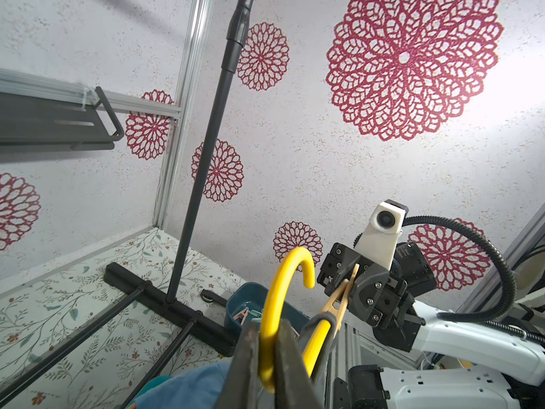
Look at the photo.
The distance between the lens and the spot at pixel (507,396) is 14.3 in.
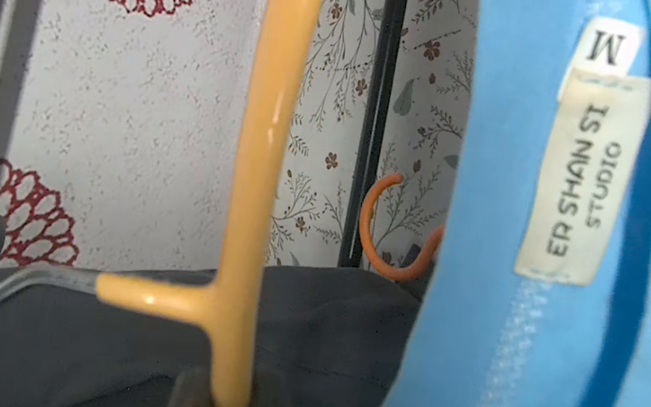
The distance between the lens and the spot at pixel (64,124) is 21.1 in.
